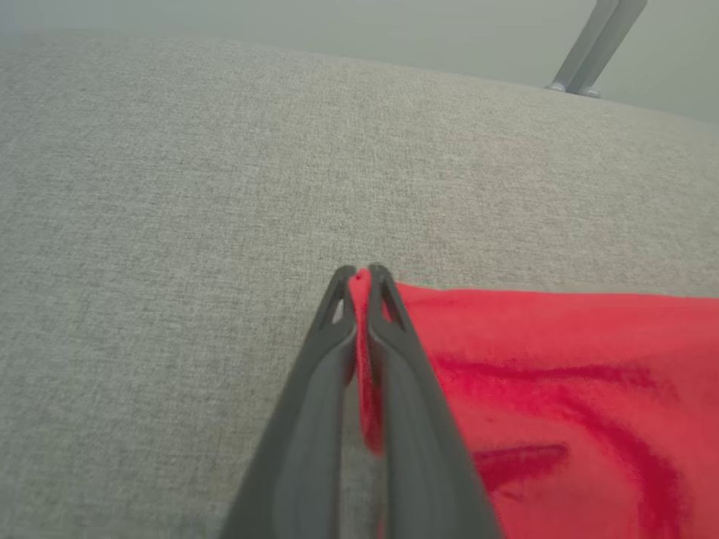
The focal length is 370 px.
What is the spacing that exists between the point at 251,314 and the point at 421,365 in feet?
0.242

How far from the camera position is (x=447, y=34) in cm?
50.0

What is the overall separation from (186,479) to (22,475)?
45 mm

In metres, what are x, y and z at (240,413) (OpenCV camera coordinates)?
(-0.036, 0.044, 0.112)

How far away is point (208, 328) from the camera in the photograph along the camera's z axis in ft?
0.408

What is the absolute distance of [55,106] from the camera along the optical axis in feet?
0.598

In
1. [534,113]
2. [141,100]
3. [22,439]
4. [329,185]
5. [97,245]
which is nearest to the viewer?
[22,439]

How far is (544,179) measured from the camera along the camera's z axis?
0.637 feet

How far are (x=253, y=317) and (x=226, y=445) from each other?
0.135 feet

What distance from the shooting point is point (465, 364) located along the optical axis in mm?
128

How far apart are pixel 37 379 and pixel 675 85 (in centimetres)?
81.7

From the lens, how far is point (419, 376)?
7.4cm

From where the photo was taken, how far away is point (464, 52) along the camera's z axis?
51.8 cm

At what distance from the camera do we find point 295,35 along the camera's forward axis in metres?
0.502

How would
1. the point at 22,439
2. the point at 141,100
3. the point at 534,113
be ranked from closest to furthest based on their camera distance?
the point at 22,439 < the point at 141,100 < the point at 534,113

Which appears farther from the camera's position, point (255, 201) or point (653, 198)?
point (653, 198)

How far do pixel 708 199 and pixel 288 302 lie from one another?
0.245 meters

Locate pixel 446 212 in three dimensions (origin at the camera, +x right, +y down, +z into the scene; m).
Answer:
(0.041, -0.027, 0.169)

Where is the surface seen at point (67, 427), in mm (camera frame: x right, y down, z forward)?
(-85, 46, 104)

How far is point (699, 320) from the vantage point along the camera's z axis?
15.1 cm

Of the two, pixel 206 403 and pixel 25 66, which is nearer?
pixel 206 403

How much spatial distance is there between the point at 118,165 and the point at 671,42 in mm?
718

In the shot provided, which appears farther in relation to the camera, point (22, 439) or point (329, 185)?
point (329, 185)
